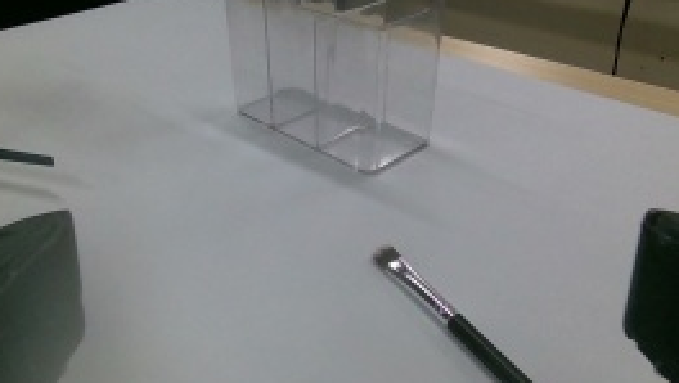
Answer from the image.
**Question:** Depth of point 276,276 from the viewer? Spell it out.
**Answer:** twenty-four centimetres

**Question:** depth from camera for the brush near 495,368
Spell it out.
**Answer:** twenty centimetres

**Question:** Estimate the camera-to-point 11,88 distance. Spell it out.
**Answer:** forty-two centimetres

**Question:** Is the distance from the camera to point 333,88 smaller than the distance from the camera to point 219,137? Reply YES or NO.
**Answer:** YES

